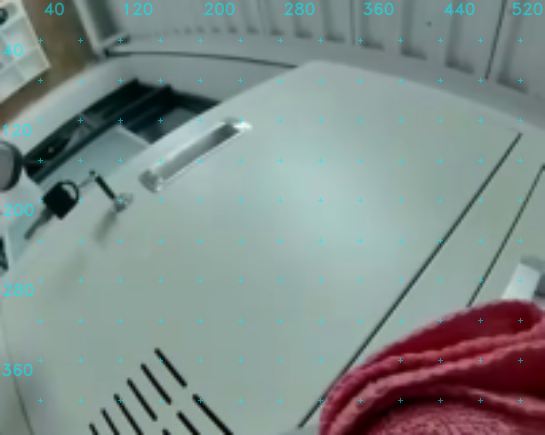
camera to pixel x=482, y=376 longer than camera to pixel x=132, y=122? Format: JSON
{"estimate": false}
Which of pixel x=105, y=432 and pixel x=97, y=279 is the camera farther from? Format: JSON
{"estimate": "pixel x=97, y=279"}
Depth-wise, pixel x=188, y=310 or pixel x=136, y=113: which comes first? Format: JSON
{"estimate": "pixel x=188, y=310"}
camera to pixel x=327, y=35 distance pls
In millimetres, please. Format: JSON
{"estimate_mm": 1582}
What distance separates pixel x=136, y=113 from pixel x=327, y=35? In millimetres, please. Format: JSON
{"estimate_mm": 2004}
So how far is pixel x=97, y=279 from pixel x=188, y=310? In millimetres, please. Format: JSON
{"estimate_mm": 86}
